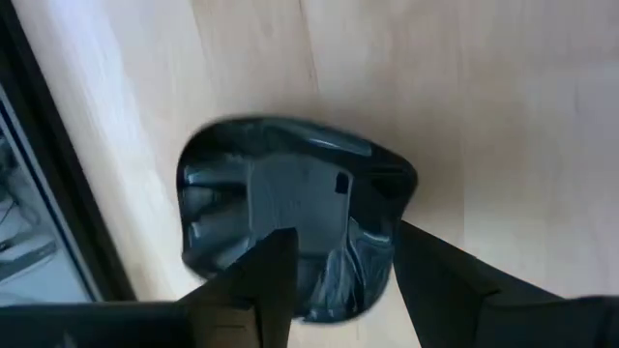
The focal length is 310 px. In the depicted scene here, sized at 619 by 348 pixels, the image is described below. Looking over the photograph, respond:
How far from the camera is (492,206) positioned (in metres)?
0.10

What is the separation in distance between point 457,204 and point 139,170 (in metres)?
0.15

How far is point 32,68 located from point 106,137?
0.06 m

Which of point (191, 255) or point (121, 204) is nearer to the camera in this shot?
point (191, 255)

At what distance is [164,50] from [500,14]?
4.83 inches

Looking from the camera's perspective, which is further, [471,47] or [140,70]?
[140,70]

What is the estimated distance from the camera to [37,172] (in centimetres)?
17.6

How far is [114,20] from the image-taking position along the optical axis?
13.5 cm

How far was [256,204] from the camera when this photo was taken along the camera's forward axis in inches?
4.32

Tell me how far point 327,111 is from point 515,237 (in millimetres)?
77

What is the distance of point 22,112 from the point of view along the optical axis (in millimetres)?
168

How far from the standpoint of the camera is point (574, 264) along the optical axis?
0.330 ft

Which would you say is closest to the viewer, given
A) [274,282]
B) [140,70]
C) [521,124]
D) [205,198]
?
[274,282]

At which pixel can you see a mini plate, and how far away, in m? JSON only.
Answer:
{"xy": [289, 209], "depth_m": 0.106}

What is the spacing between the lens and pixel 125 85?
0.479ft

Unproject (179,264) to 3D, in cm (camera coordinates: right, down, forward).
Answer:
(-7.7, 5.1, 18.2)

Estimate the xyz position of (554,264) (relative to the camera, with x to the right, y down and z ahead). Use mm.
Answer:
(81, 29, 103)

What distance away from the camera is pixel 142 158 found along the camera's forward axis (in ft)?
0.52
